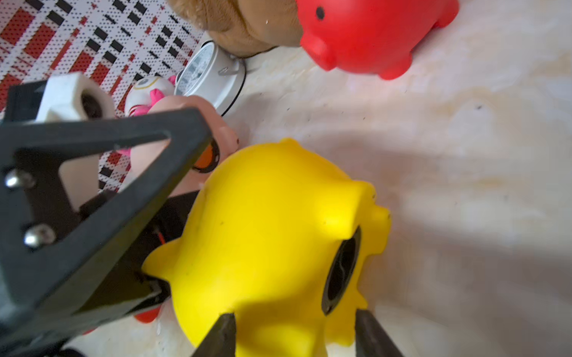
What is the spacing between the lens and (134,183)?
9.3 centimetres

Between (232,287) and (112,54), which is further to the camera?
(112,54)

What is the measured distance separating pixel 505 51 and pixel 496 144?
2.63 inches

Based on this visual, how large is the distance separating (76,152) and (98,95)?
0.099 m

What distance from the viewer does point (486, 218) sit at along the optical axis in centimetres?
13.5

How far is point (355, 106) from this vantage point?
0.766ft

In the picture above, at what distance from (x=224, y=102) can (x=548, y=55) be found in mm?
351

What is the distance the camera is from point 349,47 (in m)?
0.185

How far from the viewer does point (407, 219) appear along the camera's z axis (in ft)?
0.529

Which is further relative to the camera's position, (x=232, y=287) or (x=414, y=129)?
(x=414, y=129)

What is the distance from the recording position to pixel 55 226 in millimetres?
87

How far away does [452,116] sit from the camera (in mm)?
172

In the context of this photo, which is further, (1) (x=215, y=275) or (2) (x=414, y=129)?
(2) (x=414, y=129)

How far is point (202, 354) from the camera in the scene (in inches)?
2.93

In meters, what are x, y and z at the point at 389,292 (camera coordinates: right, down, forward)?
(0.062, 0.064, 0.149)

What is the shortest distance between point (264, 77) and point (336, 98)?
15.3cm

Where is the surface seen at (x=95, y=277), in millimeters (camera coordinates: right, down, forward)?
(-65, 32, 88)
